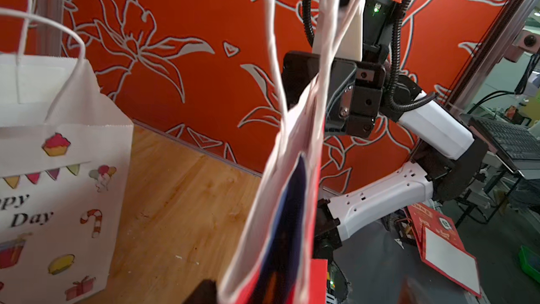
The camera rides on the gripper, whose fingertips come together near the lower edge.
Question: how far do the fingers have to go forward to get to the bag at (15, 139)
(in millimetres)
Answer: 154 millimetres

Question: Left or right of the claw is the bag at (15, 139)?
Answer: Left

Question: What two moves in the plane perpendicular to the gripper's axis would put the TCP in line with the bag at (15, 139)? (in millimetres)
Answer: Left 254 millimetres and down 28 millimetres

